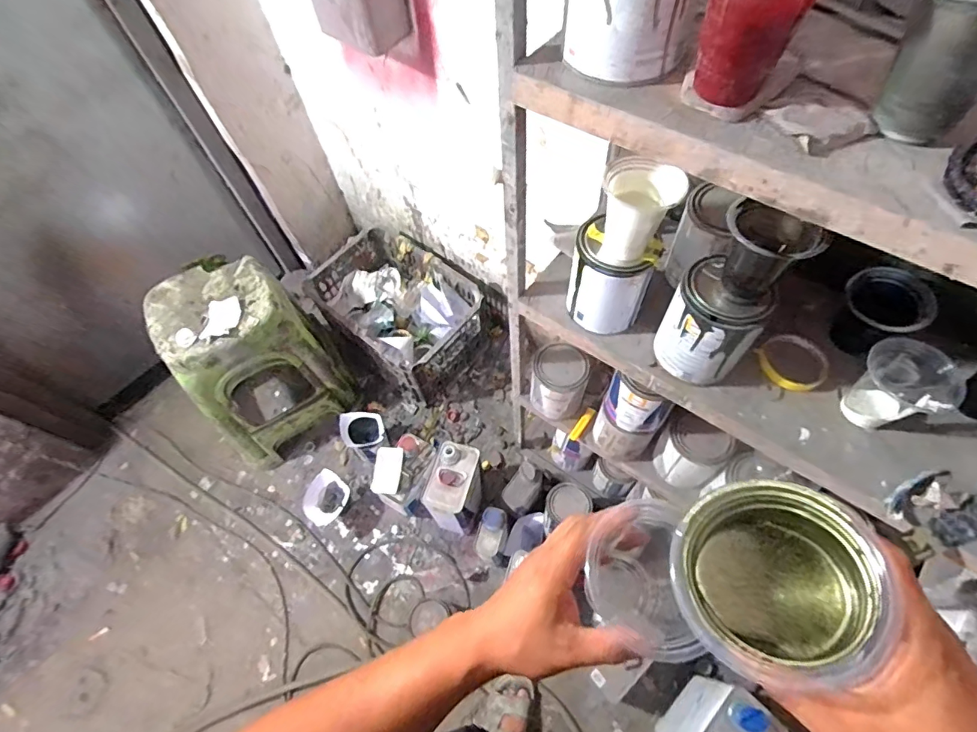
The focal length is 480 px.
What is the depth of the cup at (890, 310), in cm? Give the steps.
Opposite edges: (834, 316), (936, 316)
Physical size ≈ 12.9 cm
Size in pixels = 936 - 834 = 102 px
Distance from the camera = focal length × physical size / size in pixels = 480 × 12.9 / 102 = 60.7 cm
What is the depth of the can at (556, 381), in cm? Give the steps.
Opposite edges: (558, 342), (558, 421)
Physical size ≈ 15.5 cm
Size in pixels = 421 - 342 = 79 px
Distance from the camera = focal length × physical size / size in pixels = 480 × 15.5 / 79 = 94.2 cm
